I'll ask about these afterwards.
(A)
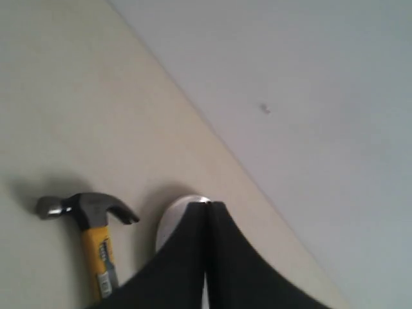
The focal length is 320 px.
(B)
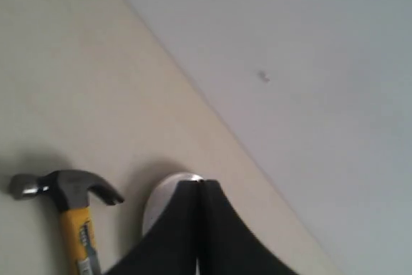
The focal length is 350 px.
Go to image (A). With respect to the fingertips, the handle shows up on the left side of the frame.
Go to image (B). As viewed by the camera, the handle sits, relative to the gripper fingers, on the left.
